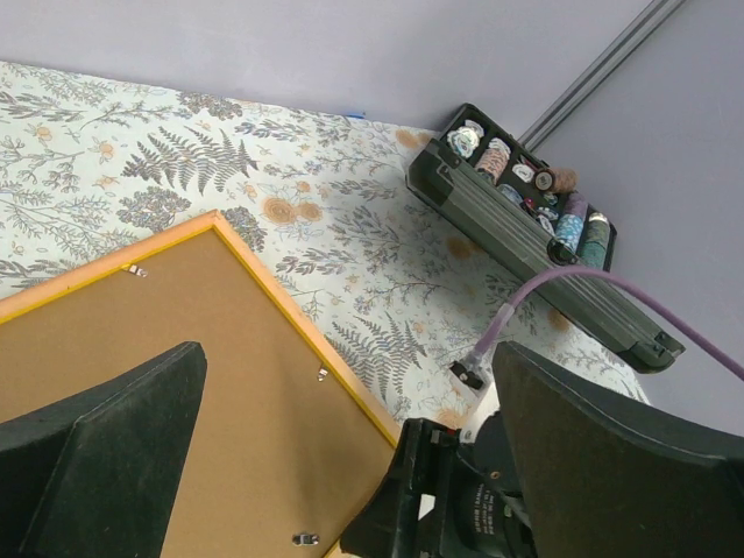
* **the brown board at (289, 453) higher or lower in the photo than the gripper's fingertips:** Lower.
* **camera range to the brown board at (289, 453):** 442 mm.
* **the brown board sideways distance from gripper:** 59 mm left.
